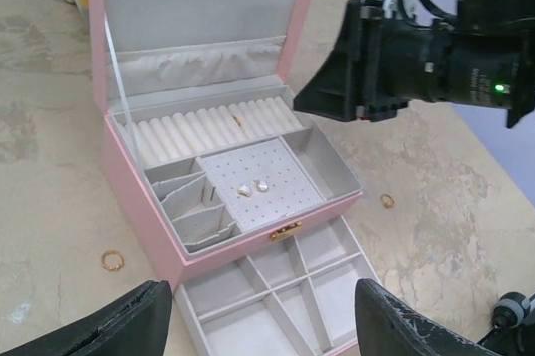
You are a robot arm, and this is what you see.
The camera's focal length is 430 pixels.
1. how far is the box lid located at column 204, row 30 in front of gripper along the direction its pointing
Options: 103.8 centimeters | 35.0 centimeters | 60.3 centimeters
35.0 centimeters
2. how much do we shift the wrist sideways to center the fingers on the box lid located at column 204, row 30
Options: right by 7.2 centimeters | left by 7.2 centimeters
left by 7.2 centimeters
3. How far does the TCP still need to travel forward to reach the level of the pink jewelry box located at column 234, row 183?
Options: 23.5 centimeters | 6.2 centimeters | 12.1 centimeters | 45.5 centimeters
23.5 centimeters
